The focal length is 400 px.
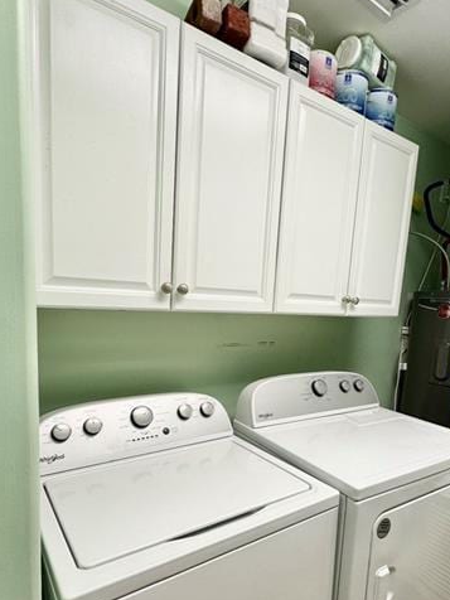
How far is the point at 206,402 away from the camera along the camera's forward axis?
148 centimetres

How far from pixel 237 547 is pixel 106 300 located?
74 centimetres

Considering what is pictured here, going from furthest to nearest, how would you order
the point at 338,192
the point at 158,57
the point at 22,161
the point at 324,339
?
the point at 324,339 → the point at 338,192 → the point at 158,57 → the point at 22,161

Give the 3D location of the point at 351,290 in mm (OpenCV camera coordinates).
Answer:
(548, -29, 1697)

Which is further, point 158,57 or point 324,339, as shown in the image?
point 324,339

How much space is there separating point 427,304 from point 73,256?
1833mm

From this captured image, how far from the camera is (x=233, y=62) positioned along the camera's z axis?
1.34 m

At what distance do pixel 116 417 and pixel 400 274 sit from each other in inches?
56.3

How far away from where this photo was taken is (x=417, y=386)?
2.12 meters

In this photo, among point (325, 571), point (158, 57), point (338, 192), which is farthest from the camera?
point (338, 192)

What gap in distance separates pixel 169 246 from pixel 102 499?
0.73 m

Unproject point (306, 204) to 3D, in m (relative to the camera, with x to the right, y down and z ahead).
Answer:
(0.32, -0.34, 1.54)

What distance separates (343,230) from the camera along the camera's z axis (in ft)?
5.40

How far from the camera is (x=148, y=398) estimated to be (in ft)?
4.51

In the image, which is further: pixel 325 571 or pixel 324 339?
pixel 324 339

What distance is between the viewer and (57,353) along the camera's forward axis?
4.65 ft

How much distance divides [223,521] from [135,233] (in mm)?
815

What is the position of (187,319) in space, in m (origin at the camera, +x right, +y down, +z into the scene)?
(-0.15, 0.09, 1.67)

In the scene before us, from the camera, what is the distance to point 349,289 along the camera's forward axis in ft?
5.55

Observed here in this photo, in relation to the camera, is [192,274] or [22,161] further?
[192,274]

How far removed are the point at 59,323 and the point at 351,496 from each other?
1098 millimetres

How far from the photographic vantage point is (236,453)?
1329 millimetres

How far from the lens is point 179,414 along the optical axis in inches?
55.1
